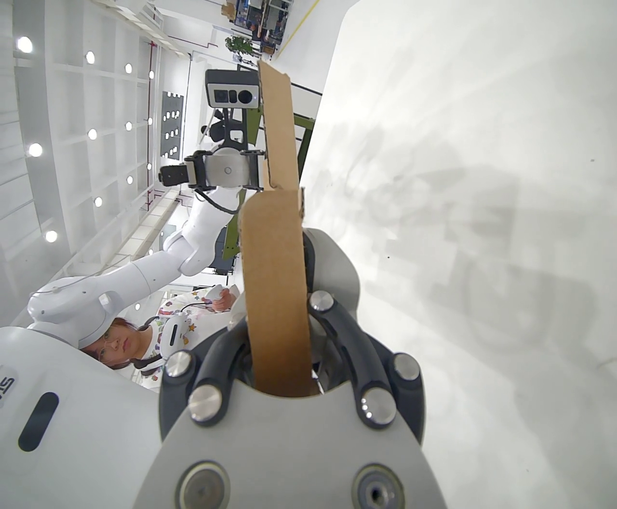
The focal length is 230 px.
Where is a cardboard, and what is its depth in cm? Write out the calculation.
Location: (271, 218)
Edge pixels: (240, 232), (301, 227)
Size in the image = √((301 - 240)² + (232 - 227)²) = 61 px
Real size ≈ 2.1 cm
Depth = focal length · real size / size in the image = 230 · 2.1 / 61 = 7.9 cm
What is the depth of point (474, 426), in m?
0.164
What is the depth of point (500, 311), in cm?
16.0
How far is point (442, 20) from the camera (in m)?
0.230
